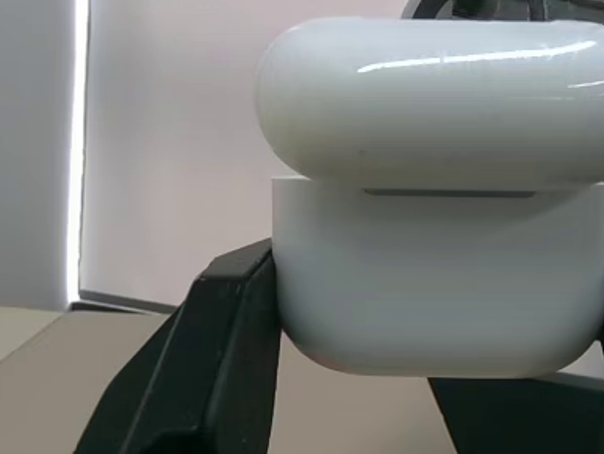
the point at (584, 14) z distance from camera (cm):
17
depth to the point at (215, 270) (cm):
9
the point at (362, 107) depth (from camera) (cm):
7
